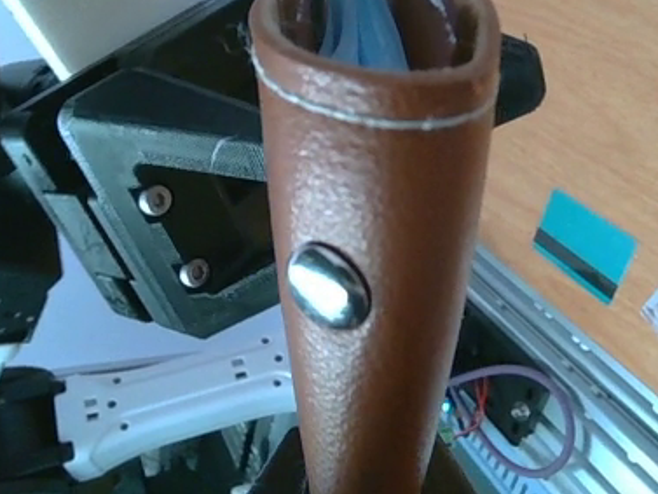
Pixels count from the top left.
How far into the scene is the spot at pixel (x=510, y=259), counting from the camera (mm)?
564mm

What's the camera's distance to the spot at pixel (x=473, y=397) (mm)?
585mm

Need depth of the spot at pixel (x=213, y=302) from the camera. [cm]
16.2cm

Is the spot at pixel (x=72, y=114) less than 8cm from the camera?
nope

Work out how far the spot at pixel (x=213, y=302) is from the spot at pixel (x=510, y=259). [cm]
43.9cm

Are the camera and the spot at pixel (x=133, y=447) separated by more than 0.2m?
yep

